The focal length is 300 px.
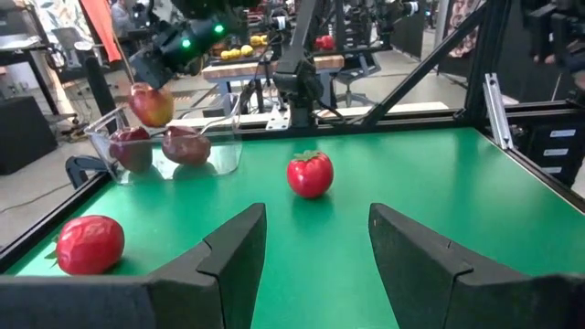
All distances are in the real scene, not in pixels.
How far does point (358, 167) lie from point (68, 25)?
492.5cm

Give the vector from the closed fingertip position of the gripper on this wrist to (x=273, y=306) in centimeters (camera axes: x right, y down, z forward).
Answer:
(-3.0, 11.8, 18.0)

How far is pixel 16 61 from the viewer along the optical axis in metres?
3.346

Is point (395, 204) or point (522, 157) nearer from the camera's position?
point (395, 204)

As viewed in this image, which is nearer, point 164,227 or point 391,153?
point 164,227

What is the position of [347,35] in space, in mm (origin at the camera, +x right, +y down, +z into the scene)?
(326, -807, 1802)

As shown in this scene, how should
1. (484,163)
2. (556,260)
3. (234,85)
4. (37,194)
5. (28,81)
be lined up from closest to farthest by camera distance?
(556,260), (484,163), (234,85), (37,194), (28,81)

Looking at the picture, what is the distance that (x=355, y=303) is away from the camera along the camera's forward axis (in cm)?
28.3

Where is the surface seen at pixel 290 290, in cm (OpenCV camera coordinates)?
(-0.4, 12.7, 30.4)

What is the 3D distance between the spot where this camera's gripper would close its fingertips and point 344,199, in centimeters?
33.3

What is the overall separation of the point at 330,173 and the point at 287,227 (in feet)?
0.323

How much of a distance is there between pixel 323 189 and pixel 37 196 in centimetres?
288.9

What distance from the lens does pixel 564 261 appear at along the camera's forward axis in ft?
0.991

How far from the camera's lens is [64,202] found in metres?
0.476

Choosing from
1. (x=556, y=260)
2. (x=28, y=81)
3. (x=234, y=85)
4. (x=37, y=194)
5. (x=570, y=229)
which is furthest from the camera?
(x=28, y=81)

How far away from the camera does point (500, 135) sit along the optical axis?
1.758 feet

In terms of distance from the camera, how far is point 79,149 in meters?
3.246

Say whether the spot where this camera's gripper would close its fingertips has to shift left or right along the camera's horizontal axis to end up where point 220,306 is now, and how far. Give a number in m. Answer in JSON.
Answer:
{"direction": "left", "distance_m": 0.025}

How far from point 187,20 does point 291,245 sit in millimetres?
364

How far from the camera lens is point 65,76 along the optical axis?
3796 mm

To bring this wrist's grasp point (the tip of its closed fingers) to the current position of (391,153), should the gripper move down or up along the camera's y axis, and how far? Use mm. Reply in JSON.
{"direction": "up", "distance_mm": 43}

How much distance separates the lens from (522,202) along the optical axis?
1.284 feet

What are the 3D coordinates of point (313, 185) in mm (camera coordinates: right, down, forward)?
(26, 26, 416)

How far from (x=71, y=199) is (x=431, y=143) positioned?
2.116 feet

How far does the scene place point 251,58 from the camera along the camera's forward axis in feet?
5.786

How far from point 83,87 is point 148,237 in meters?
5.000

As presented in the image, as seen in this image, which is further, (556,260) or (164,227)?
(164,227)
